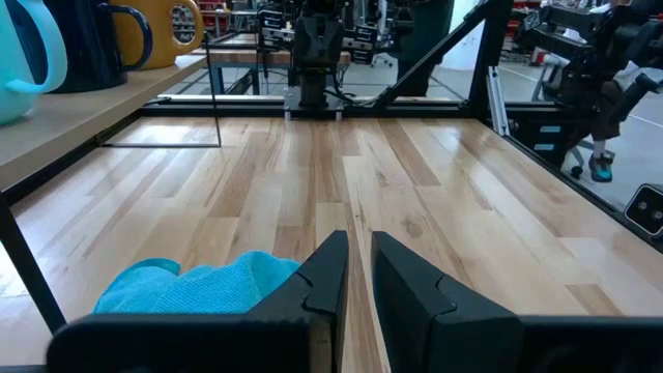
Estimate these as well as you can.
| lateral and vertical end effector move to the blue-teal cloth at column 150, row 289 | Left by 14 centimeters, then down by 9 centimeters |
| remaining stroke from fingertips to the blue-teal cloth at column 150, row 289 | 10 centimeters |
| the turquoise mug at column 19, row 89 height off gripper centerline, wrist view | Up by 4 centimeters |
